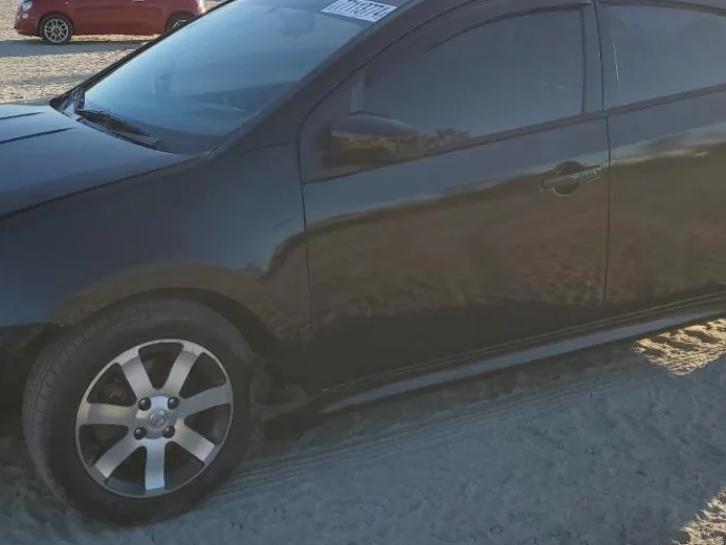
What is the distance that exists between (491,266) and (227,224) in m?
1.03

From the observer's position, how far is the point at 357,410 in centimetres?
354

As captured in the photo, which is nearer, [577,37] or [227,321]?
[227,321]

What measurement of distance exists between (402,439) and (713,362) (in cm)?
161

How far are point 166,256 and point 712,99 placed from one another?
2.38 m

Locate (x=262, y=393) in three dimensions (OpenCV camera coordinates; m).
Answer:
(-0.35, 0.42, 3.45)

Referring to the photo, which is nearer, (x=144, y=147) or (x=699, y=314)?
(x=144, y=147)

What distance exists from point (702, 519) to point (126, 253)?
2.05 m

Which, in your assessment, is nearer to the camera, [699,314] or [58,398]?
[58,398]

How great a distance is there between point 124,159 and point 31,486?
117 cm

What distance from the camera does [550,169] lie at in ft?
12.1

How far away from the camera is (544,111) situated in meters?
3.73

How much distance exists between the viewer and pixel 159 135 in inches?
138

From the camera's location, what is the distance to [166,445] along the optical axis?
322 centimetres

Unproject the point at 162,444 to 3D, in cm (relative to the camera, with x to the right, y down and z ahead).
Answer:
(-64, 55, 321)

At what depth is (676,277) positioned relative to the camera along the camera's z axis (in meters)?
4.12

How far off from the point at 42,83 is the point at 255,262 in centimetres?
1045

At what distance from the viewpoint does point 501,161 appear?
11.8ft

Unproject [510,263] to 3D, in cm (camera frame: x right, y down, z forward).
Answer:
(54, -3, 368)

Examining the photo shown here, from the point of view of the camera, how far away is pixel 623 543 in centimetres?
320

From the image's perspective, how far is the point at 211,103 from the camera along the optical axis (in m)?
3.65
